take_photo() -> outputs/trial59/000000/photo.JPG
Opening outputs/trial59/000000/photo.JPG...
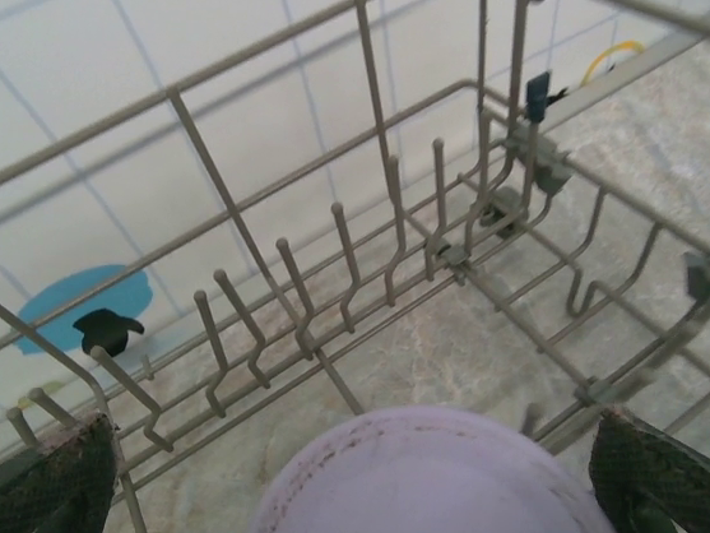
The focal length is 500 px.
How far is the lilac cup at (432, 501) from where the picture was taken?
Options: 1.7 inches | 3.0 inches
3.0 inches
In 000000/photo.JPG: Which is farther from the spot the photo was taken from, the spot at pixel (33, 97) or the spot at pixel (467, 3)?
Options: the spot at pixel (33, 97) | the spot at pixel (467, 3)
the spot at pixel (467, 3)
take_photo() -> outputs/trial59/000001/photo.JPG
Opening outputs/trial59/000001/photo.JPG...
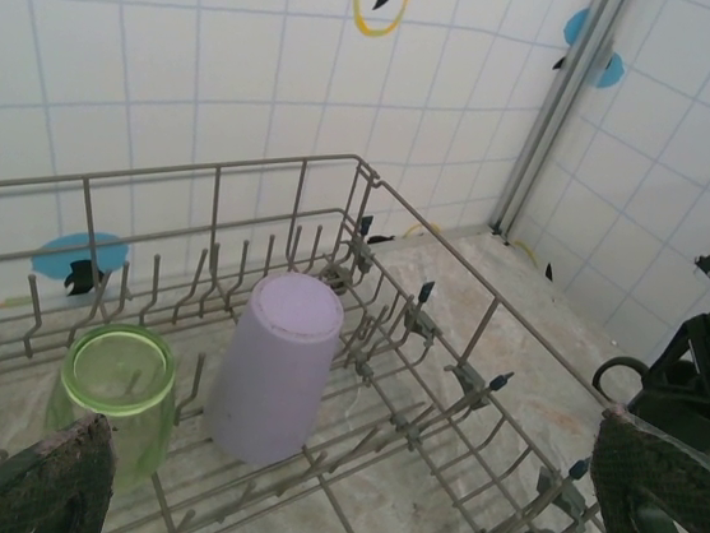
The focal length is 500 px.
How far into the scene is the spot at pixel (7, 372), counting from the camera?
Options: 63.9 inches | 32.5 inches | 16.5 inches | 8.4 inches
16.5 inches
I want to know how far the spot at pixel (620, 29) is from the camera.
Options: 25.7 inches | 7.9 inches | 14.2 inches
25.7 inches
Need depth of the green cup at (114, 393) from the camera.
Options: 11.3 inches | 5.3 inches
11.3 inches
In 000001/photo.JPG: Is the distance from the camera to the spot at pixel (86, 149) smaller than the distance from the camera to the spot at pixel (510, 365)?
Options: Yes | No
Yes
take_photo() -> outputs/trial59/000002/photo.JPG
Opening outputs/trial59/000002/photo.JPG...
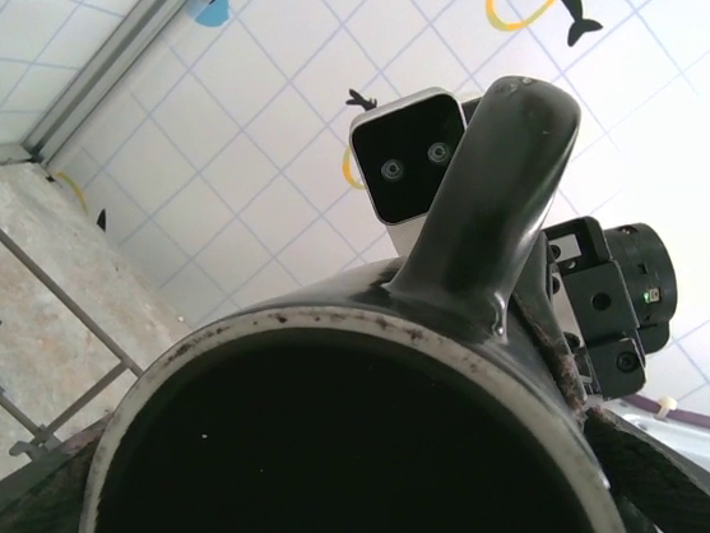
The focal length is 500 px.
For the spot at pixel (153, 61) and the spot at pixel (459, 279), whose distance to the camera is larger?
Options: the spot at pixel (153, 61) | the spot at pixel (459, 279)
the spot at pixel (153, 61)
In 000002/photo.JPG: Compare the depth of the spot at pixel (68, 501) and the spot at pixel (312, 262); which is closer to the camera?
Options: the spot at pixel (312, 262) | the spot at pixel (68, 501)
the spot at pixel (68, 501)
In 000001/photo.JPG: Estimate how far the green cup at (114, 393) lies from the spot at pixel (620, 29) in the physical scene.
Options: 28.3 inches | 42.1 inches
28.3 inches
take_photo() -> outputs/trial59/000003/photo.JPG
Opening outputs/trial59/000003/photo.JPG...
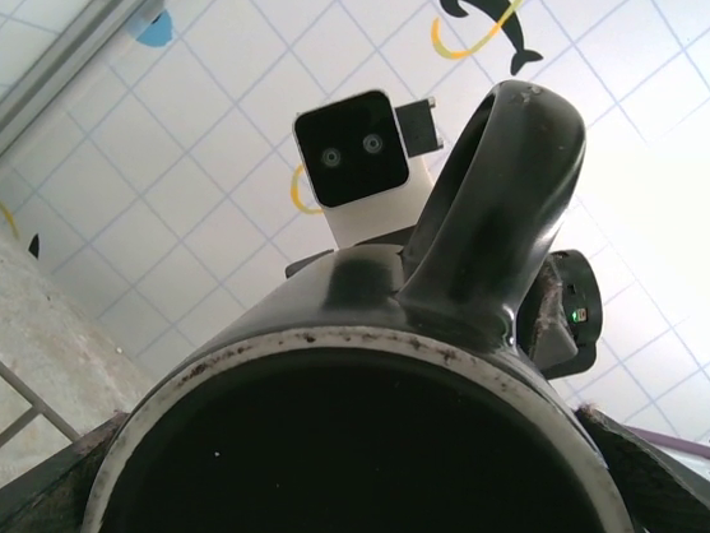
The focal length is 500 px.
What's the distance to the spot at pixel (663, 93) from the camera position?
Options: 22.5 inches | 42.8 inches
22.5 inches
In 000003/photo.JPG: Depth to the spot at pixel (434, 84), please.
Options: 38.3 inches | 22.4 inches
22.4 inches
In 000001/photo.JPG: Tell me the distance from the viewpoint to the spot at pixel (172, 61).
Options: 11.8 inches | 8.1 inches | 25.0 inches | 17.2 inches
17.2 inches
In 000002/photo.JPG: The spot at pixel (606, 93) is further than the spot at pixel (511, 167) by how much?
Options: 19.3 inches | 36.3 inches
19.3 inches
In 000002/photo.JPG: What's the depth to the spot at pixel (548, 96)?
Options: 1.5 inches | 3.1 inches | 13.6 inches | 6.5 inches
3.1 inches
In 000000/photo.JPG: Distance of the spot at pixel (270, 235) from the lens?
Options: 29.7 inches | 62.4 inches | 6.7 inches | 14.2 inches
14.2 inches
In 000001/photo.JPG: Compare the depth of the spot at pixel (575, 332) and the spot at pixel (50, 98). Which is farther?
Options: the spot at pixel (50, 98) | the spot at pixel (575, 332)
the spot at pixel (575, 332)
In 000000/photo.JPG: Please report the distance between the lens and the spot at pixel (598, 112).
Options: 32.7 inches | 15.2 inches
15.2 inches
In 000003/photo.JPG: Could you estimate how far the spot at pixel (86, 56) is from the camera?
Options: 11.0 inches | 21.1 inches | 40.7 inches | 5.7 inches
21.1 inches
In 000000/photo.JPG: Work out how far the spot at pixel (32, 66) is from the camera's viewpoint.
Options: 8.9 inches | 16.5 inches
8.9 inches
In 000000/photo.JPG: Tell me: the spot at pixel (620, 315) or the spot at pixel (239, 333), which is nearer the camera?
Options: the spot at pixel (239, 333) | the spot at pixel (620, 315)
the spot at pixel (620, 315)
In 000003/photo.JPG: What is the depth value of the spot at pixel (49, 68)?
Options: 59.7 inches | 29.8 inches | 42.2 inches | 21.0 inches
21.0 inches
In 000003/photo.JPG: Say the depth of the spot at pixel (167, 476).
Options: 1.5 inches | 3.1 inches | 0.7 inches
3.1 inches
